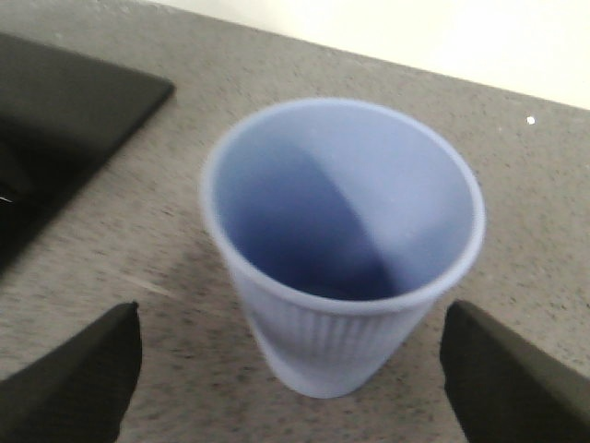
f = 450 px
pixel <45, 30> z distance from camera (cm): 38.0
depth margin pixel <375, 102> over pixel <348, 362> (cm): 19.3
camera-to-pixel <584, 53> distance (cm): 32.2
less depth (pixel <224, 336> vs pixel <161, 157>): pixel <224, 336>
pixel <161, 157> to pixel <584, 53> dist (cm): 30.2
